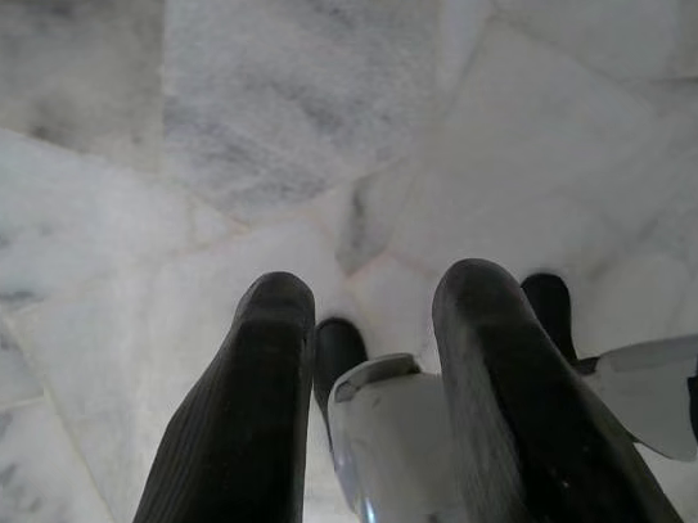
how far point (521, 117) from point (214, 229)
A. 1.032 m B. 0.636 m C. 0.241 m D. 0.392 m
D
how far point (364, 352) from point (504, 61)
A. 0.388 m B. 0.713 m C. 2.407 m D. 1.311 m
A
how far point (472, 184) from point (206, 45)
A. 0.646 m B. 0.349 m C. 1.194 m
B
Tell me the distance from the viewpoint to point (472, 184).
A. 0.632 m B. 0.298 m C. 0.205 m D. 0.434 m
A
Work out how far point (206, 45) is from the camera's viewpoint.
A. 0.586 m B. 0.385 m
A
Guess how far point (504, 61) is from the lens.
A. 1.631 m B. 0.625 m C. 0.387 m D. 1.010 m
B
